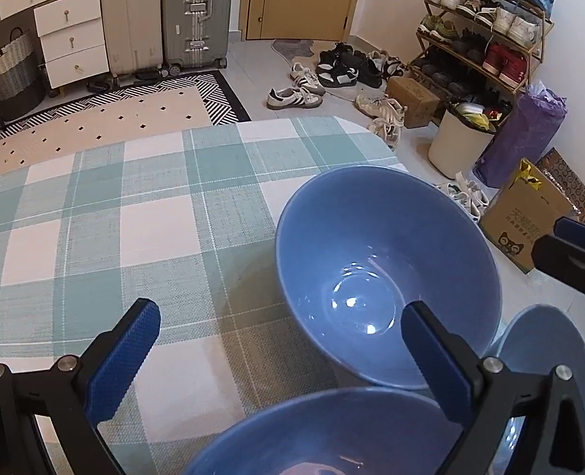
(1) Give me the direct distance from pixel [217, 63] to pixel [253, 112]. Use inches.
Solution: Estimated: 26.8 inches.
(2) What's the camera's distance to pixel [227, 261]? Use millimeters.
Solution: Looks like 291 millimeters.
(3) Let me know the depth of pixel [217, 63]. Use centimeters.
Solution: 179.8 centimeters, roughly.
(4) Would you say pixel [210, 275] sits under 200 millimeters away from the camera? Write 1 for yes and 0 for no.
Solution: 0
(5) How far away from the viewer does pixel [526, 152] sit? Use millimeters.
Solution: Maybe 1317 millimeters.
